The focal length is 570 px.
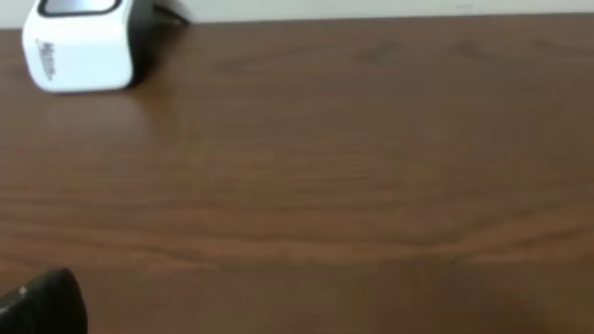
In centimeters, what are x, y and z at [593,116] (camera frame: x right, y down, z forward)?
(22.6, -3.7, 41.0)

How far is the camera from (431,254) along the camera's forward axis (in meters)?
0.321

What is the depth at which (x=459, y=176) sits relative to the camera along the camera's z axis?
372 millimetres

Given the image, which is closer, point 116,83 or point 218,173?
point 218,173

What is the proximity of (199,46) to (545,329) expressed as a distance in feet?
1.382

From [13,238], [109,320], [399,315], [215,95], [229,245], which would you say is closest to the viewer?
[399,315]

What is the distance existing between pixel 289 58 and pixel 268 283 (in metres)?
0.272

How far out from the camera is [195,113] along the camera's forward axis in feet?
1.544

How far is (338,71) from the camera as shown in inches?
19.96

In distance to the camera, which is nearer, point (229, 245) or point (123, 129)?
point (229, 245)

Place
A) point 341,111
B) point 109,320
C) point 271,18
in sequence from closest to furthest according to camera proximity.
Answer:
point 109,320
point 341,111
point 271,18

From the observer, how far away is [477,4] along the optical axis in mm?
572

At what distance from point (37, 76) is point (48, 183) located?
5.45 inches

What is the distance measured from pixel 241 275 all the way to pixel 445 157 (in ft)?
0.530

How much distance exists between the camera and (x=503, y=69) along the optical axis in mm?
482

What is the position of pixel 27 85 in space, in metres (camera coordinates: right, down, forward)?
(-0.241, -0.075, 0.539)

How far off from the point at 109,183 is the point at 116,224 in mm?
45

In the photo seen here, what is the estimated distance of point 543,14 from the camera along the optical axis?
0.564 meters

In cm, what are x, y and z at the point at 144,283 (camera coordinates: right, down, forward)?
(-8.1, 6.2, 33.0)

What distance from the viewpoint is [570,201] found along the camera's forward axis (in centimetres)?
34.2

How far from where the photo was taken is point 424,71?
492 mm

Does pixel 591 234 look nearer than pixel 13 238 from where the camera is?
Yes

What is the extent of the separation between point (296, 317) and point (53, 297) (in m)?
0.217
